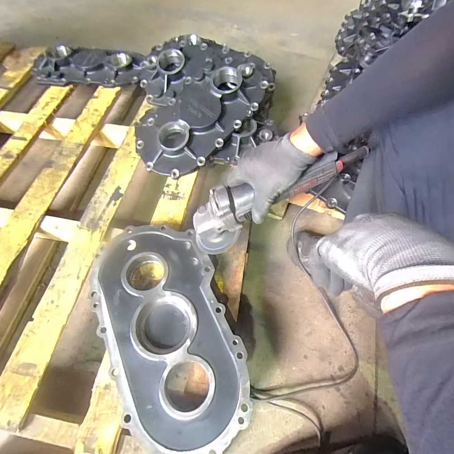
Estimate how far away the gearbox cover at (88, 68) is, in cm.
92.9
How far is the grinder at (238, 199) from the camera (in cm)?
46.4
